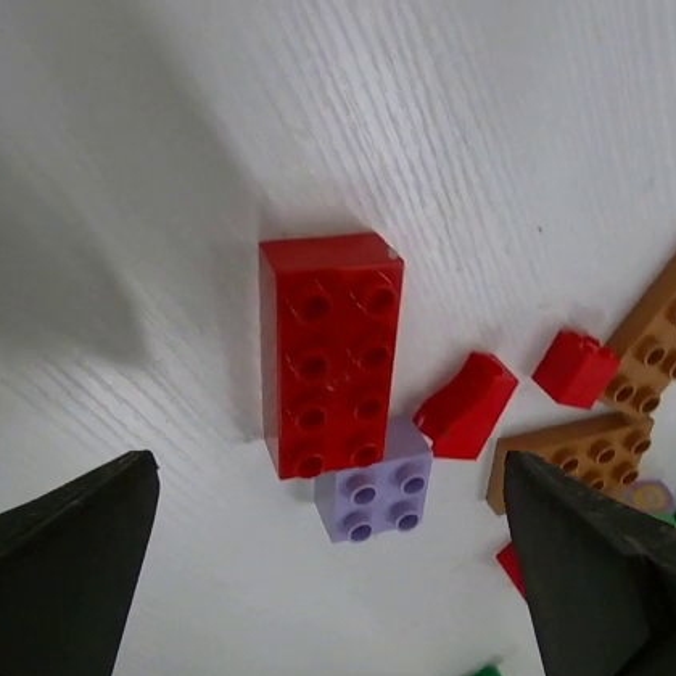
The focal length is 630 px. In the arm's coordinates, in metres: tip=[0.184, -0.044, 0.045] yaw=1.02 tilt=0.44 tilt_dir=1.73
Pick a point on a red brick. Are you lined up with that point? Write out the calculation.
Red brick: pixel (332, 356)
Spot straight below the gripper: (305, 423)
Offset right in the image ≈ 0.007 m
Offset up in the image ≈ 0.019 m
Image right, in the arm's axes = (cos(yaw), sin(yaw)) = (cos(1.02), sin(1.02)) = (0.523, 0.852)
Image up, in the arm's axes = (-sin(yaw), cos(yaw)) = (-0.852, 0.523)
Move = offset right · image right + offset up · image up = 0.007 · (0.523, 0.852) + 0.019 · (-0.852, 0.523) = (-0.013, 0.016) m
New position = tip + move = (0.184, -0.044) + (-0.013, 0.016) = (0.171, -0.028) m
Length of the move = √((-0.013)² + 0.016²) = 0.021 m
Lined up (within 0.02 m)? 0.021 ≥ 0.02, so no
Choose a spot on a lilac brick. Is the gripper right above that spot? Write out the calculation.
Lilac brick: pixel (377, 491)
Spot straight below the gripper: (305, 423)
Offset right in the image ≈ 0.020 m
Offset up in the image ≈ -0.031 m
Image right, in the arm's axes = (cos(yaw), sin(yaw)) = (cos(1.02), sin(1.02)) = (0.523, 0.852)
Image up, in the arm's axes = (-sin(yaw), cos(yaw)) = (-0.852, 0.523)
Move = offset right · image right + offset up · image up = 0.020 · (0.523, 0.852) + (-0.031) · (-0.852, 0.523) = (0.037, 0.001) m
New position = tip + move = (0.184, -0.044) + (0.037, 0.001) = (0.221, -0.043) m
Length of the move = √(0.037² + 0.001²) = 0.037 m
Lined up (within 0.02 m)? 0.037 ≥ 0.02, so no
